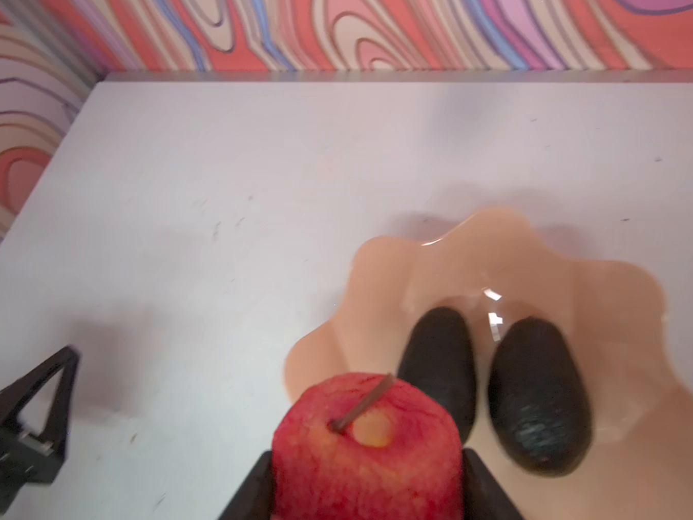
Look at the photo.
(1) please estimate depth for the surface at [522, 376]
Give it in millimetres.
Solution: 204 mm
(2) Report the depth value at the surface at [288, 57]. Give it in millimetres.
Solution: 481 mm
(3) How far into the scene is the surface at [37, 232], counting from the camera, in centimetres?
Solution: 46.4 cm
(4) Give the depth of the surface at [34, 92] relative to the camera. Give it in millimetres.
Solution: 553 mm
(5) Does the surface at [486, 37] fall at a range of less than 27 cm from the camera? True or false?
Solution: False
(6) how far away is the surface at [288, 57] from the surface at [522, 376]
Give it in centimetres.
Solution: 46.5 cm
